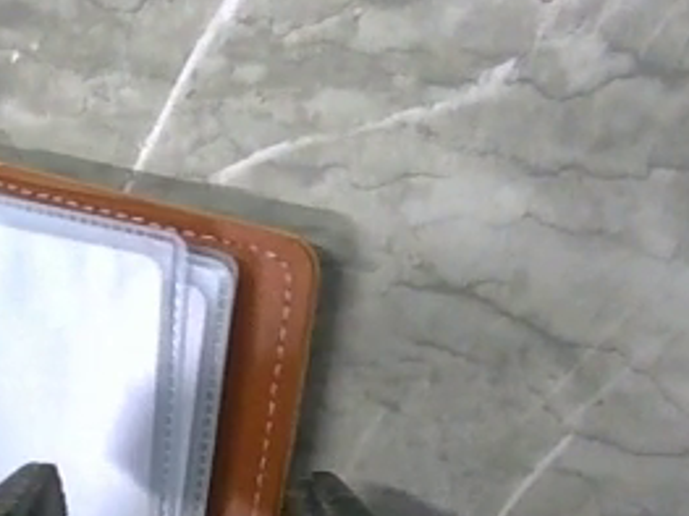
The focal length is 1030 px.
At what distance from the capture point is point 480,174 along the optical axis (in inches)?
5.63

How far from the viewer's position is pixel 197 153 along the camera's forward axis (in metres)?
0.157

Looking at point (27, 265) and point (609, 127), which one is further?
point (27, 265)

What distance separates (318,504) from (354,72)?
0.197 feet

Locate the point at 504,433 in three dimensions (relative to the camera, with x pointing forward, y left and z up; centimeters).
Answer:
(14.8, -2.2, -2.5)

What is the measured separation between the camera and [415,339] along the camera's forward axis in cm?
15.0

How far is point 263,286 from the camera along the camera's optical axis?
0.147m

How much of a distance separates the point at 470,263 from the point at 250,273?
3.1 centimetres

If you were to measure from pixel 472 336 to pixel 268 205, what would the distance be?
0.116 feet

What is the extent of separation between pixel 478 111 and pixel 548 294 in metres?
0.026

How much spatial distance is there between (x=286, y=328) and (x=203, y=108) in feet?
0.118

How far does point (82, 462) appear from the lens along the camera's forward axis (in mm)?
161

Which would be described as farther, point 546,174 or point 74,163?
point 74,163

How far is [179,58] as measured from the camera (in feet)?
0.511

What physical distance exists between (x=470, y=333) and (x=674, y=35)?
0.046 m

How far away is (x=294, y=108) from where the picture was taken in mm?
151

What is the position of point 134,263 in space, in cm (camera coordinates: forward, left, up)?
(15.1, 3.1, -0.1)

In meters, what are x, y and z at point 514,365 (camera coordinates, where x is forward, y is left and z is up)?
(0.146, -0.023, -0.015)

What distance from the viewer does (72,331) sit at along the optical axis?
15.8 centimetres

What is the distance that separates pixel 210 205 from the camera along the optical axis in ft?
0.518

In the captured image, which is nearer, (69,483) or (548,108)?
(548,108)
